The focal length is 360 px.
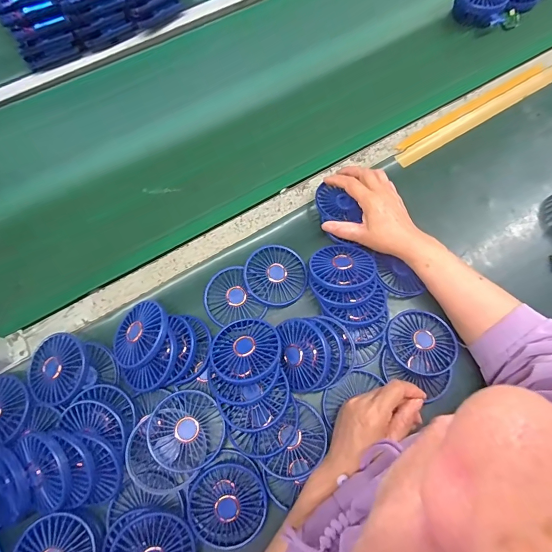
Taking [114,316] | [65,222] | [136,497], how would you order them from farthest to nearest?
[65,222] > [114,316] > [136,497]

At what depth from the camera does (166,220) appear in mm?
707

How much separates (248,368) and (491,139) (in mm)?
514

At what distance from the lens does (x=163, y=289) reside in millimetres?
509

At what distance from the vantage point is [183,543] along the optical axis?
1.323 ft

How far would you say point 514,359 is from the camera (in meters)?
0.405

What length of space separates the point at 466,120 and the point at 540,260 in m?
0.242

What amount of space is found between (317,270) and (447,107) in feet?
1.191

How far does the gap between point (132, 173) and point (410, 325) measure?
53.2 centimetres

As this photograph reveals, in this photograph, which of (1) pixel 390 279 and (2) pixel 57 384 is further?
(1) pixel 390 279

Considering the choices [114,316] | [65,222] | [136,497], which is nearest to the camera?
[136,497]

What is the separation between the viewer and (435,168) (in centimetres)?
56.4

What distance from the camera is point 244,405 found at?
0.428 m

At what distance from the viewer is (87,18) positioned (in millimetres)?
633

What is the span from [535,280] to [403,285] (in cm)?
18.6

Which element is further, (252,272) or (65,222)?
(65,222)

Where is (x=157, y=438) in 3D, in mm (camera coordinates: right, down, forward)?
(-139, 192, 427)

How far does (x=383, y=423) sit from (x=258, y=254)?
0.261 meters

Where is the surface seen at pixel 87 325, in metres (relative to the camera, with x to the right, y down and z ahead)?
(-0.256, 0.067, 0.493)

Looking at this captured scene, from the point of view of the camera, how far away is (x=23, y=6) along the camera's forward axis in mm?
629

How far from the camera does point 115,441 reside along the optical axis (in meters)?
0.421

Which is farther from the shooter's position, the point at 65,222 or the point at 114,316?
the point at 65,222

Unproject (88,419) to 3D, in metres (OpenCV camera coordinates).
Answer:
(-0.222, 0.170, 0.430)
